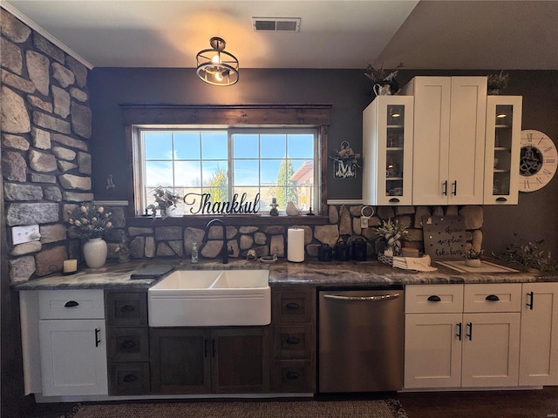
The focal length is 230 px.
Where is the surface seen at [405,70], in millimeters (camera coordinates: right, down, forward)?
(1249, -1360, 2270)

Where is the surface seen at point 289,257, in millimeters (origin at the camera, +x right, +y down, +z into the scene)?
(93, 448, 2137)

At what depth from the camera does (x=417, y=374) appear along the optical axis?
1.71 m

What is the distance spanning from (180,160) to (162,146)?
0.23 m

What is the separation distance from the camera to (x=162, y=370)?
165 cm

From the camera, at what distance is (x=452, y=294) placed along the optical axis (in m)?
1.69

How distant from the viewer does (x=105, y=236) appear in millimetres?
2227

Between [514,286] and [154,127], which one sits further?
[154,127]

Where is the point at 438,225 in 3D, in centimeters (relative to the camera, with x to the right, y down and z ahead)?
(155, 16, 223)

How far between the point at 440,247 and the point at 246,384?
207 centimetres

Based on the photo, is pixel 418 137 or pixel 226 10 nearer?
pixel 226 10

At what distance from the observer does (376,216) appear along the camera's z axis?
89.4 inches

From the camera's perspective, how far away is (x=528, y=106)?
230 cm

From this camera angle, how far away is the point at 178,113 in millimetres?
2188

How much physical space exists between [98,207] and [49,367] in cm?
123

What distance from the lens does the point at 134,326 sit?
5.41ft

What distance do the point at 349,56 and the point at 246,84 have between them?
959mm

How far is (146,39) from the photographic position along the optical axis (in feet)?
5.92

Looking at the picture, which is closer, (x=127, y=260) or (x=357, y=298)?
(x=357, y=298)

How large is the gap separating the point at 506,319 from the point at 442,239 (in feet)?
2.42

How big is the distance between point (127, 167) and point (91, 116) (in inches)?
23.1
